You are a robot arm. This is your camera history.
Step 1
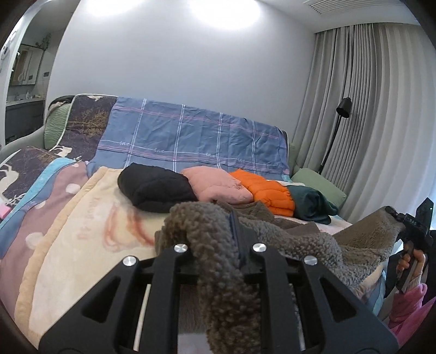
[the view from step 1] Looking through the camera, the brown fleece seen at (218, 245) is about 8.0 cm away.
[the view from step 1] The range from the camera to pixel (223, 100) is 131.7 cm.
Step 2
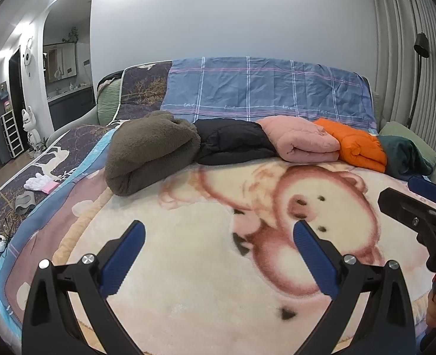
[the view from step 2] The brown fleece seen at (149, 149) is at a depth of 39.0 cm.
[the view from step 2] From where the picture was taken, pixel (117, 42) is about 110.7 cm away.
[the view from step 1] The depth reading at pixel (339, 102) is 119.4 cm.
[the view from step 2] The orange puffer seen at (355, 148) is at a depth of 40.8 cm.
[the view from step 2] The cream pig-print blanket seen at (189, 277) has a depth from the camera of 23.1 cm.
